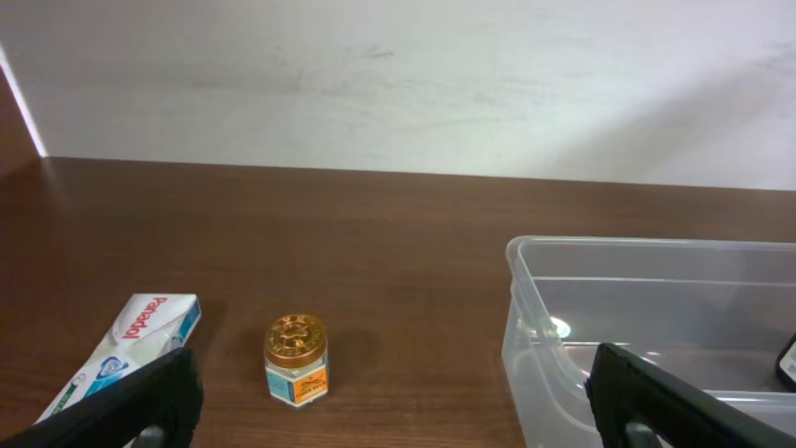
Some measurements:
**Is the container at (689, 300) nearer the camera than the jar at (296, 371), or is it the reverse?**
Should be the jar.

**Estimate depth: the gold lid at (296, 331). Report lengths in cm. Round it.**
About 26 centimeters.

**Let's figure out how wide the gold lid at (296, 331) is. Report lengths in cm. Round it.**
I'd say 4 centimeters.

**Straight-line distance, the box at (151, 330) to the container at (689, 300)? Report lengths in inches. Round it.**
~16 inches

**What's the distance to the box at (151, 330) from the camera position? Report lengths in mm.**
It's roughly 282 millimeters from the lens.

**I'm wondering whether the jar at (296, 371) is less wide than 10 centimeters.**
yes

